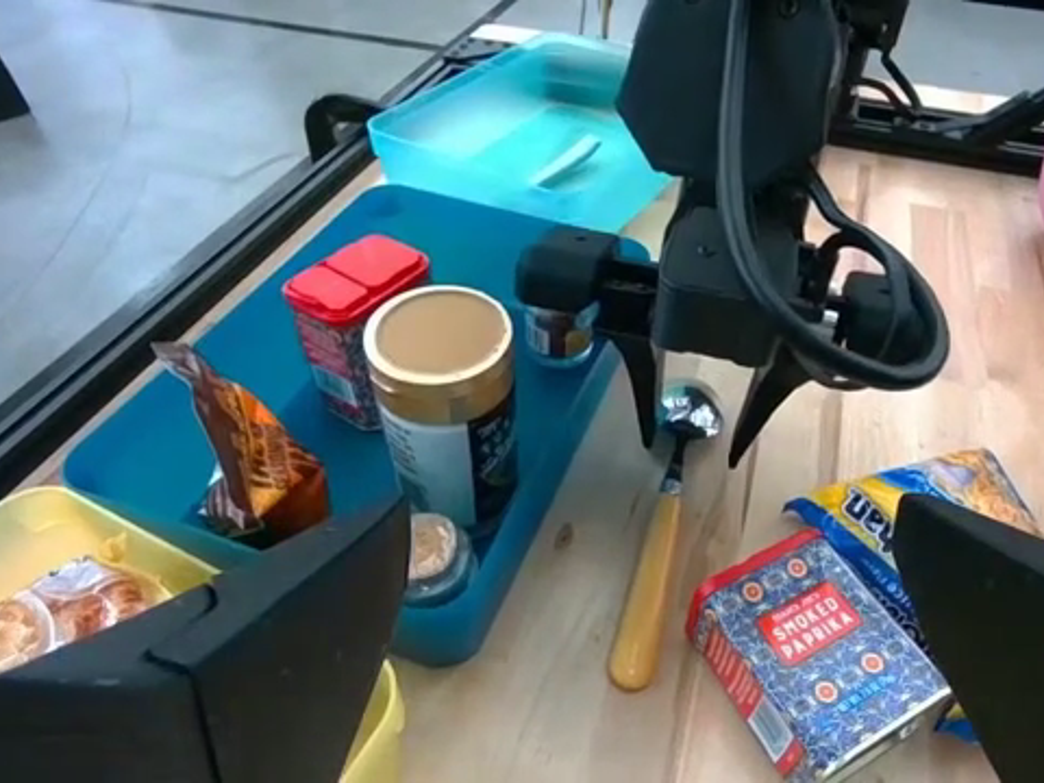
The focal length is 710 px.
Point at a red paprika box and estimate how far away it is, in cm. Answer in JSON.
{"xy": [810, 642], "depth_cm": 26.7}
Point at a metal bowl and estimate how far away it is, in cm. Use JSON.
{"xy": [688, 409], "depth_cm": 40.4}
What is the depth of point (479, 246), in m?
0.45
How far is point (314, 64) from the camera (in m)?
3.10
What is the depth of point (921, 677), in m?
0.26
